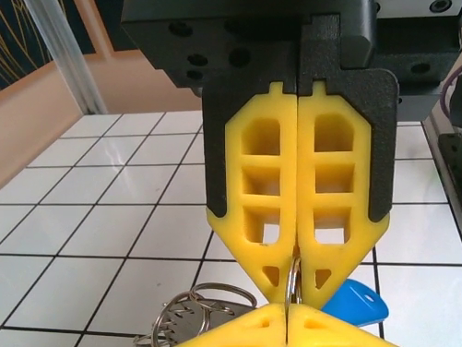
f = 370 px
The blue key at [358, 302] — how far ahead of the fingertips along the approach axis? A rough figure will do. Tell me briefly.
The blue key at [358, 302] is 3 cm ahead.
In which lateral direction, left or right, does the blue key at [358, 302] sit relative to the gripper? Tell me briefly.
It's right for the blue key at [358, 302].
